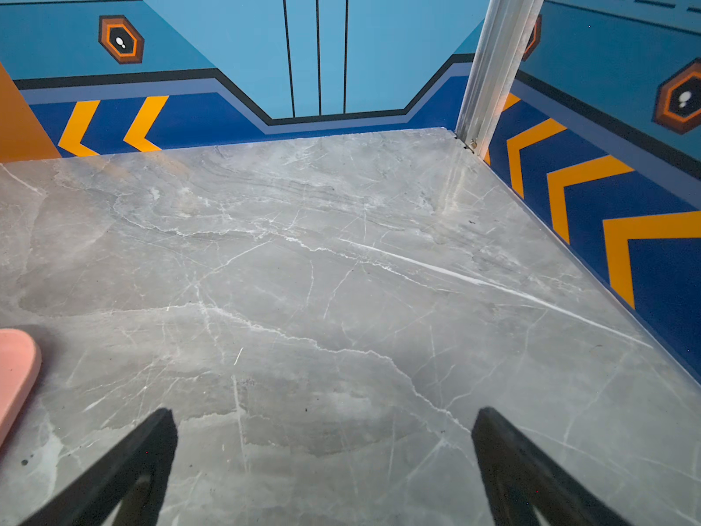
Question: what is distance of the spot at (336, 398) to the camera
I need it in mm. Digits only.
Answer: 180

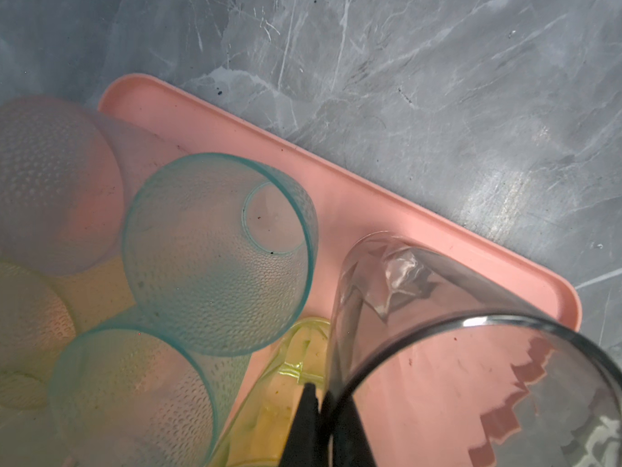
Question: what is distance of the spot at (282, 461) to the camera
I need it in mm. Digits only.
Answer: 67

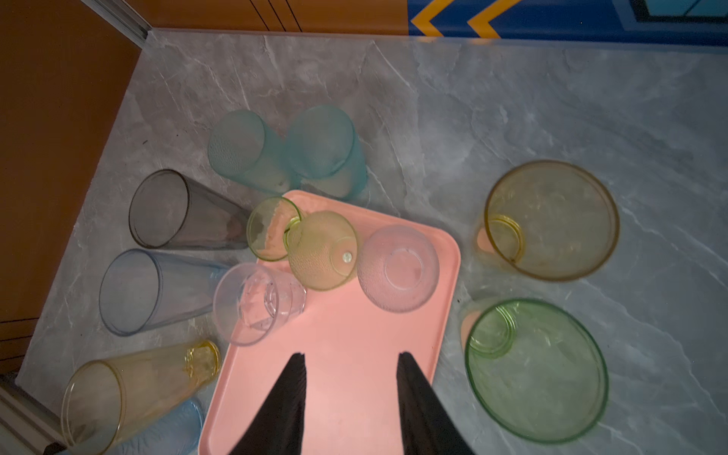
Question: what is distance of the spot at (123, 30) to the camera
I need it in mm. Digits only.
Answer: 558

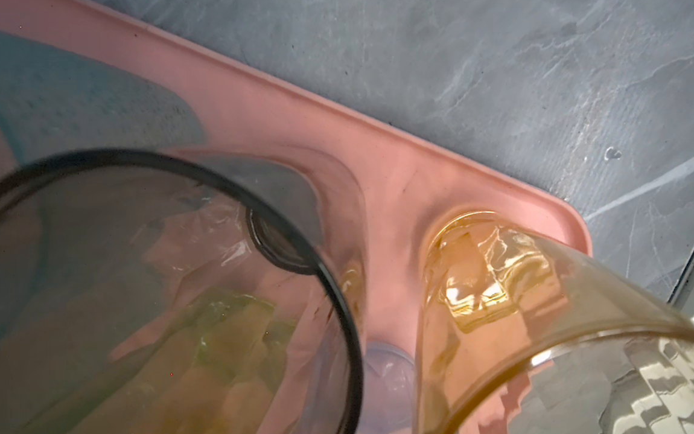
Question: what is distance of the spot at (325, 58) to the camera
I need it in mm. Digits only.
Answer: 208

